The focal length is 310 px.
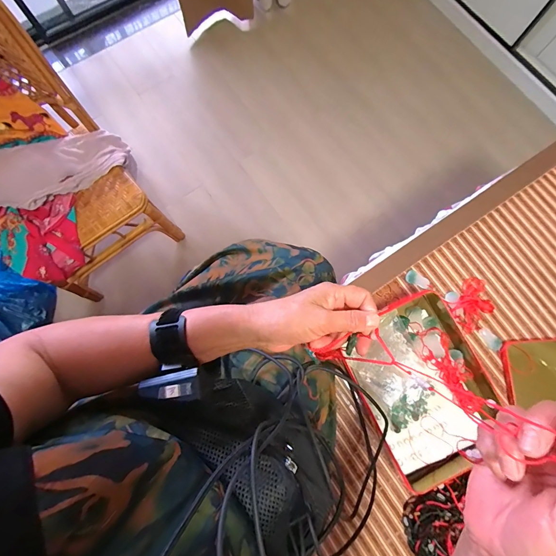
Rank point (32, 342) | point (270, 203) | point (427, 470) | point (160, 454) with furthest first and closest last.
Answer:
1. point (270, 203)
2. point (427, 470)
3. point (32, 342)
4. point (160, 454)

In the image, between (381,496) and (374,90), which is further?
(374,90)

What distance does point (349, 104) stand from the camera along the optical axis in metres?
1.103

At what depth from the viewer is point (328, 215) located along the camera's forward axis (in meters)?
1.010

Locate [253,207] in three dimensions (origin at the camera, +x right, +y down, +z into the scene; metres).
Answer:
(-0.080, -0.236, 1.015)

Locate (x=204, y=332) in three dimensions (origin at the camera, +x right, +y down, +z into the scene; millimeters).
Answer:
(-73, 53, 308)

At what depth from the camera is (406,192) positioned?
1.064 metres

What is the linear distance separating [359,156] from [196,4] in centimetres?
80.9

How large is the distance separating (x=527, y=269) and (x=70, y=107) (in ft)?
3.343

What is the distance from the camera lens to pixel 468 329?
0.514 m

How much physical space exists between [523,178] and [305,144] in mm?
678

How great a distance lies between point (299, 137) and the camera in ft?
3.525

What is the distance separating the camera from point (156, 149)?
1.128m

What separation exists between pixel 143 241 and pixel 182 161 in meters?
0.356

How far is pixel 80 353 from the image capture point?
12.03 inches

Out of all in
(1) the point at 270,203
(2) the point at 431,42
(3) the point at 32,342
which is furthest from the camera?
(2) the point at 431,42

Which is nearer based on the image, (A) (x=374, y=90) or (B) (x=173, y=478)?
(B) (x=173, y=478)

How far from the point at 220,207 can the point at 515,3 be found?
4.040ft

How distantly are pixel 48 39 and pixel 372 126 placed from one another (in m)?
1.214

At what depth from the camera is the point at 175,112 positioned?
1.124m

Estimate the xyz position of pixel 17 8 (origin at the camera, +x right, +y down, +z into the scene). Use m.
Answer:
(-0.882, -0.915, 1.003)

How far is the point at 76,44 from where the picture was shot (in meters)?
1.156

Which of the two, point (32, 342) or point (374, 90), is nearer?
point (32, 342)
